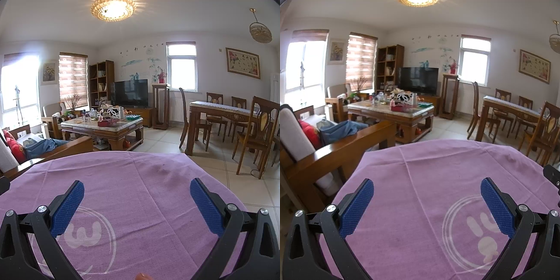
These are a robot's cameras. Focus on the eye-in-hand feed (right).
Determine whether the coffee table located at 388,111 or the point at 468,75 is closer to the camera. The coffee table located at 388,111 is the nearer one.
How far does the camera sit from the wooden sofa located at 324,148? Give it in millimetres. Looks like 659 millimetres.
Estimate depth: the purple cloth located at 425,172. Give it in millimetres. I'd estimate 323 millimetres.
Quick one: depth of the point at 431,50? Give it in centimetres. I'd say 338.5 centimetres.
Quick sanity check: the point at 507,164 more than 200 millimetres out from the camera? yes
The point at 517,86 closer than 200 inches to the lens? yes
